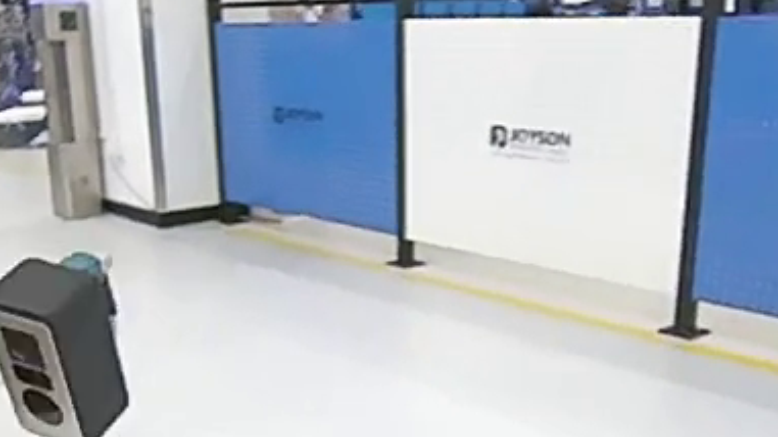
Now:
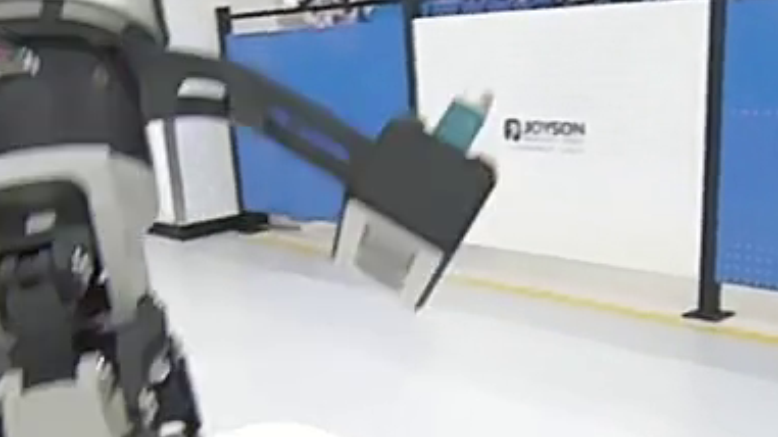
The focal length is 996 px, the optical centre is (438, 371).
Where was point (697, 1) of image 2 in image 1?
[688, 19]
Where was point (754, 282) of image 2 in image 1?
[731, 302]
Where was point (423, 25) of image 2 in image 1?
[415, 25]
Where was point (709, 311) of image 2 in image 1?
[685, 328]
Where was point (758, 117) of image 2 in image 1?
[744, 137]
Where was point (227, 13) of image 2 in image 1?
[218, 1]
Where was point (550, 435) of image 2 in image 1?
out of view
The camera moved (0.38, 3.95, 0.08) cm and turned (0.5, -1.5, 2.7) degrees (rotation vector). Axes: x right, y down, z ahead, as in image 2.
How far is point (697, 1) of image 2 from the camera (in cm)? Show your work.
Same point in image 1: (688, 19)
Lens distortion: too large to triangulate
Estimated depth ≈ 284.4 cm
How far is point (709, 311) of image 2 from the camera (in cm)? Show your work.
Same point in image 1: (685, 328)
Lens distortion: small
Corrected for the turn = (685, 328) rotated by (-0.5, 1.5, -2.7) degrees = (711, 324)
Parallax in y = 324 - 311 = 13 px
Pixels from centre = 324 - 371 = -47 px
Depth = (focal length · move down - pixels from centre · move ahead) / parallax = (996 · 3.95 - (-47) · 0.08) / 13 = (3934.2 - (-3.76)) / 13 = 3937.96 / 13 = 302.9 cm
